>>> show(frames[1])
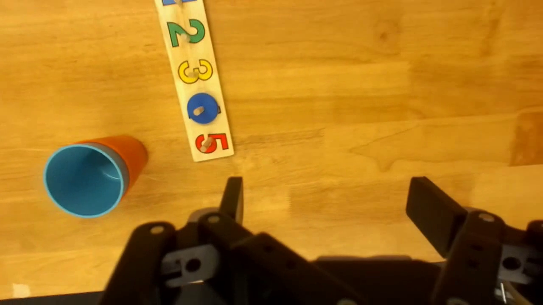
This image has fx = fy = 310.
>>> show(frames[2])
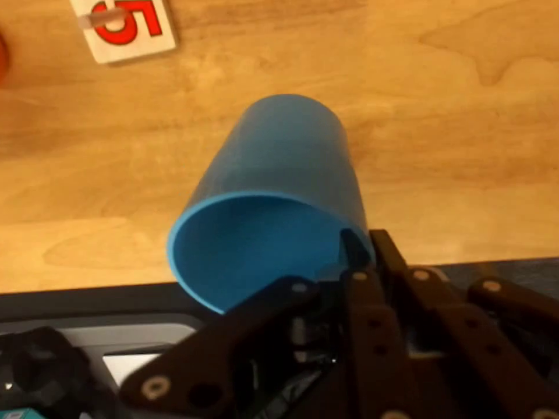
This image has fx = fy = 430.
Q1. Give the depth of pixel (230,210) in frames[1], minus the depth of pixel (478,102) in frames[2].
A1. -0.164m

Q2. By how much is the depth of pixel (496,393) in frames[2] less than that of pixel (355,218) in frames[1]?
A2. 0.369m

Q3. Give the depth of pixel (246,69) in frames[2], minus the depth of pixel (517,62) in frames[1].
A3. -0.108m

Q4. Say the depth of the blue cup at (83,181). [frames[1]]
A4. 0.342m

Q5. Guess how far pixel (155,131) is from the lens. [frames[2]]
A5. 0.310m

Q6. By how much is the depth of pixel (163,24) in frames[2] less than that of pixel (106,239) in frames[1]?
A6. 0.172m

